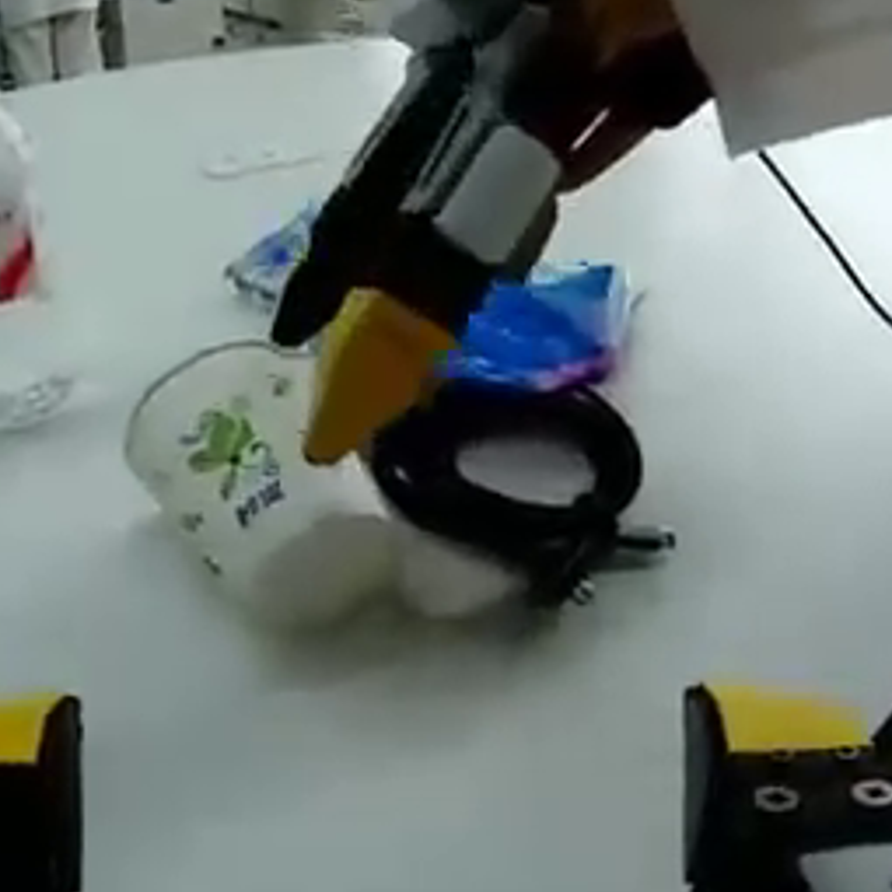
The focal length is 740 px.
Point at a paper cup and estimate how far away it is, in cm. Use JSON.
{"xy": [281, 526], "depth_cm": 20.6}
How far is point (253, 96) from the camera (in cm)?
82.3
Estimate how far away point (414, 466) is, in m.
0.276
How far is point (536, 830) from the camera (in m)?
0.171
